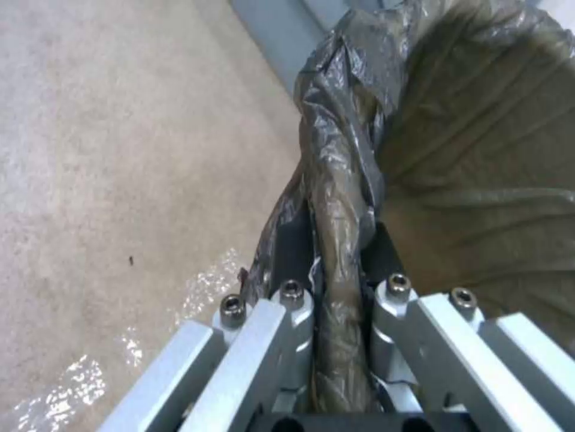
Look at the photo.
The picture puts the spot at (97,348) at a depth of 372 millimeters.
Of the spot at (35,233) and the spot at (133,179), the one farther from the camera is the spot at (133,179).
Relative to the camera, the spot at (106,198) sits at a depth of 454 millimeters.
